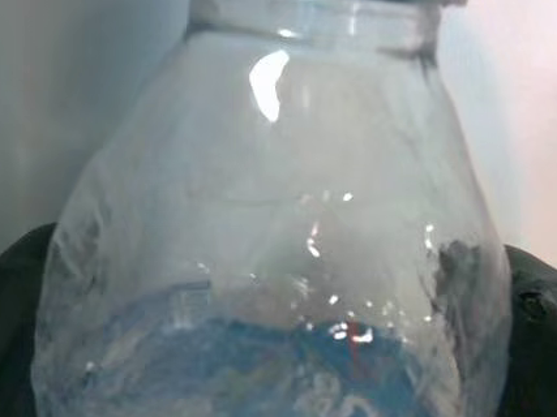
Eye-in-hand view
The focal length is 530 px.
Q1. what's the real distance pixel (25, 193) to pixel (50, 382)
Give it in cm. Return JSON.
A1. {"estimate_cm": 3.0}

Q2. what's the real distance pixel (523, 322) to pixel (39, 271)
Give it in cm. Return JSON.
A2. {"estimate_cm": 6.6}

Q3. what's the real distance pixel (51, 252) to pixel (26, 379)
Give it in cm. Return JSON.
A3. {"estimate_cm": 1.7}

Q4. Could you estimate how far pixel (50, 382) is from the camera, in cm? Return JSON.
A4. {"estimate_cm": 6.6}

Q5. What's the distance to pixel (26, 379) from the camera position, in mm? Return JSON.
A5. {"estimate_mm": 65}

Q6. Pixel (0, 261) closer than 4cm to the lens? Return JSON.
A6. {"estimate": false}

